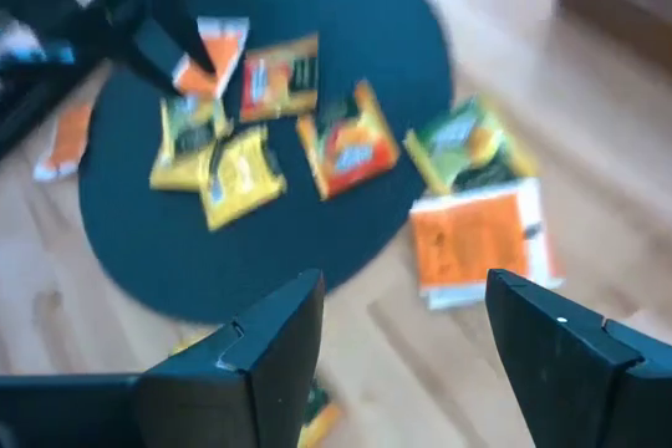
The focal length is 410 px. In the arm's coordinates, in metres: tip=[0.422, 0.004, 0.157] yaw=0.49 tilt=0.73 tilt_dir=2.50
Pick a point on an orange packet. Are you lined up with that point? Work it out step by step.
Orange packet: at (477, 243)
Spot straight below the gripper: (485, 319)
Error right in the picture ≈ -0.001 m
Error up in the picture ≈ 0.048 m
Picture right, in the arm's axes = (cos(yaw), sin(yaw)) = (cos(0.49), sin(0.49)) = (0.882, 0.471)
Picture up, in the arm's axes = (-sin(yaw), cos(yaw)) = (-0.471, 0.882)
Move = error right × picture right + error up × picture up = -0.001 × (0.882, 0.471) + 0.048 × (-0.471, 0.882) = (-0.023, 0.042) m
Goal = tip + move = (0.422, 0.004) + (-0.023, 0.042) = (0.399, 0.046) m
Distance to move = √((-0.023)² + 0.042²) = 0.048 m
Lined up (within 0.02 m)? 0.048 ≥ 0.02, so no
